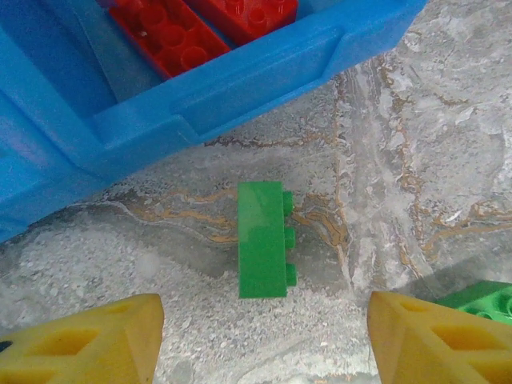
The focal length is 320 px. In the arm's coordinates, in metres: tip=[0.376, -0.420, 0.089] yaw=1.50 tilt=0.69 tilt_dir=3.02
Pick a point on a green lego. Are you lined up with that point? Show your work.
Green lego: at (266, 275)
Going straight down, the gripper lands at: (261, 300)
Offset right in the image ≈ 0.001 m
Offset up in the image ≈ 0.010 m
Image right, in the arm's axes = (cos(yaw), sin(yaw)) = (cos(1.50), sin(1.50)) = (0.071, 0.997)
Image up, in the arm's axes = (-sin(yaw), cos(yaw)) = (-0.997, 0.071)
Move = offset right × image right + offset up × image up = 0.001 × (0.071, 0.997) + 0.010 × (-0.997, 0.071) = (-0.010, 0.002) m
Goal = tip + move = (0.376, -0.420) + (-0.010, 0.002) = (0.366, -0.418) m
Distance to move = √((-0.010)² + 0.002²) = 0.010 m
Lined up (within 0.02 m)? 0.010 < 0.02, so yes
